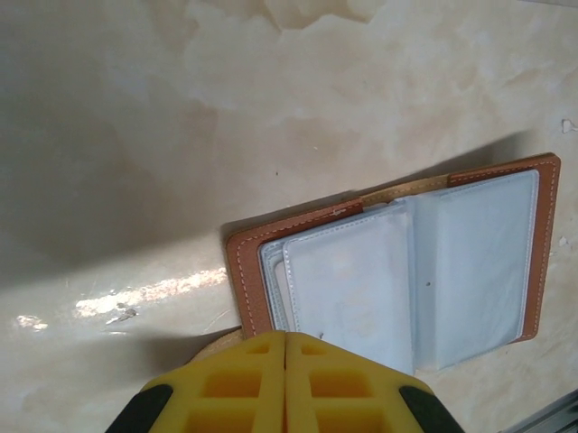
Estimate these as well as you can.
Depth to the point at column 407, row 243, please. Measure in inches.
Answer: 5.9
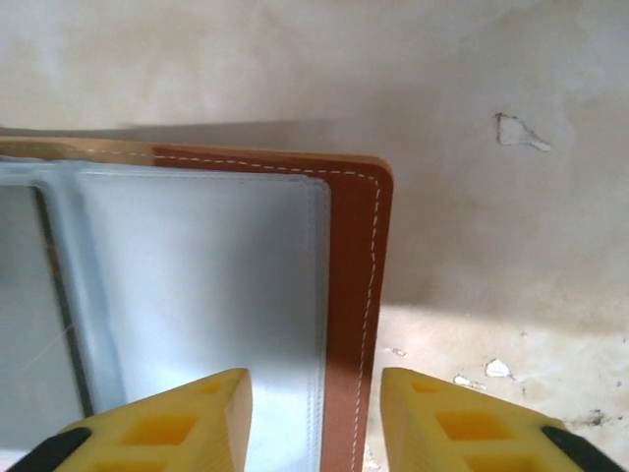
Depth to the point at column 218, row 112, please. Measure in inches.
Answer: 3.8
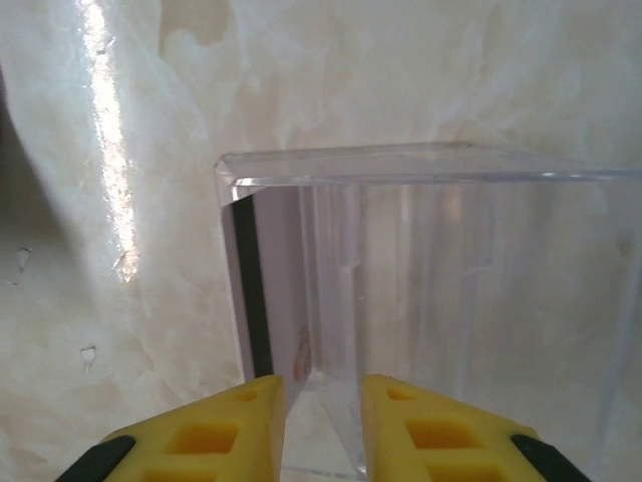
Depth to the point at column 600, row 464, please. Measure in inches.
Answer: 7.4
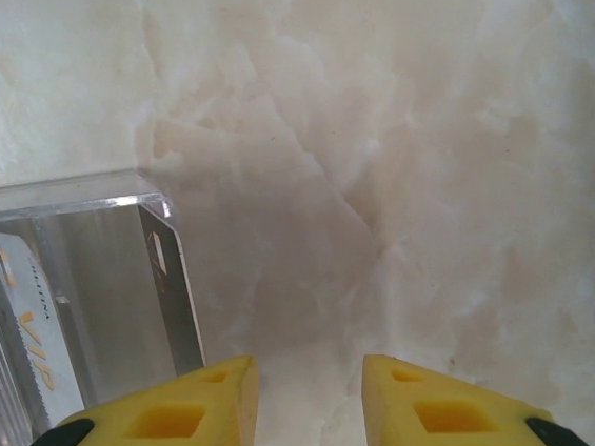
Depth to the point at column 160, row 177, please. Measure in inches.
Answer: 6.2
